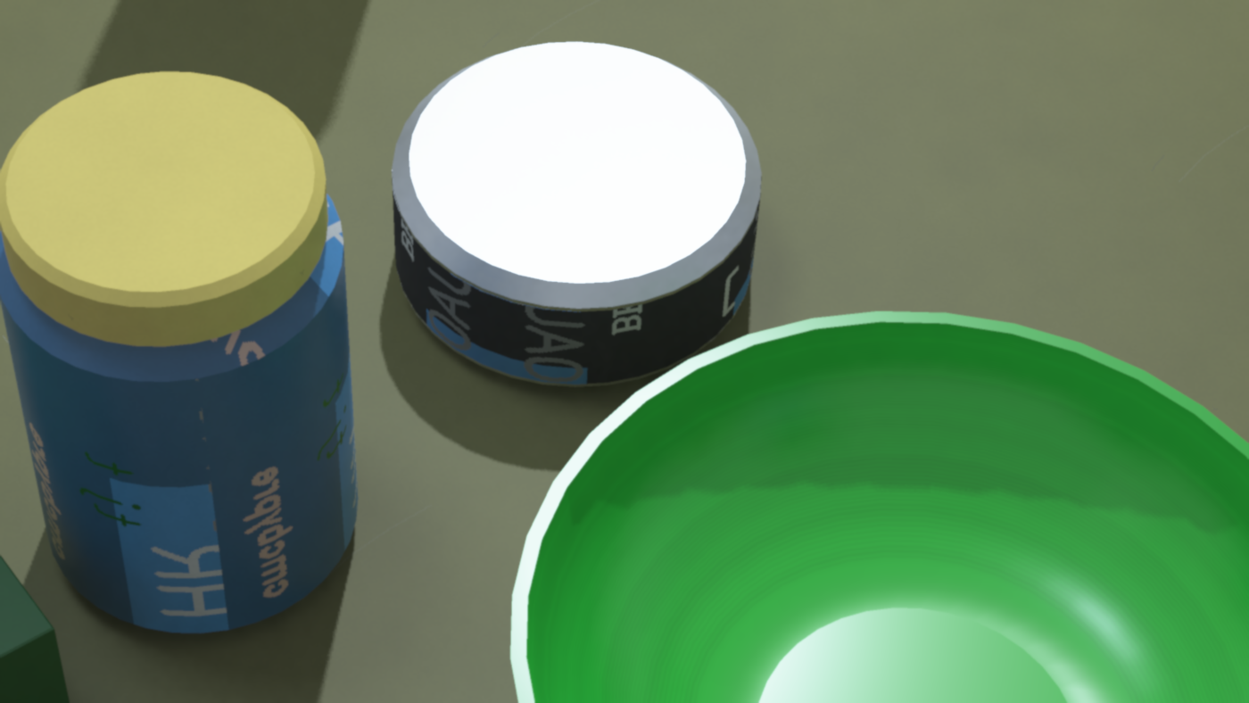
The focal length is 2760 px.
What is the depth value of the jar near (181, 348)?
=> 20.3 inches
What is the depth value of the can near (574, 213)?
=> 24.4 inches
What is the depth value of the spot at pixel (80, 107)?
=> 21.0 inches
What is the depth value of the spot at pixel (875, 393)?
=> 23.7 inches
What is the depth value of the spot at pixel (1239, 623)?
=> 22.5 inches
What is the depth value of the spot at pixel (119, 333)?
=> 20.1 inches
